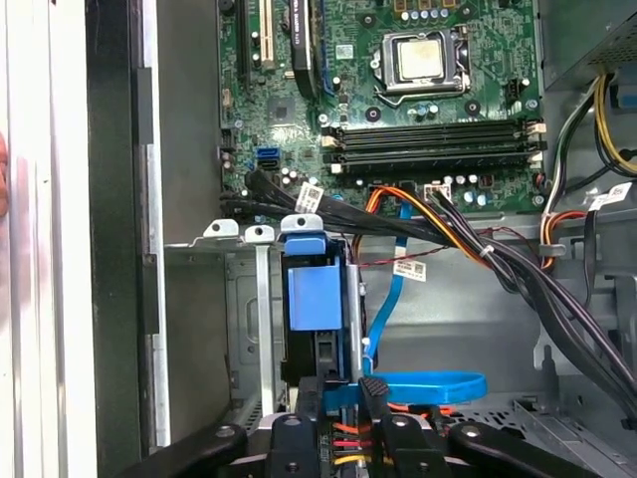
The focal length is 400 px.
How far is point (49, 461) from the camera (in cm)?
33.4
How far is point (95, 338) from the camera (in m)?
0.152
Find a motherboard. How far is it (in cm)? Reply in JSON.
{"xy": [350, 97], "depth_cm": 30.6}
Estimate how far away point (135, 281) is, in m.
0.152
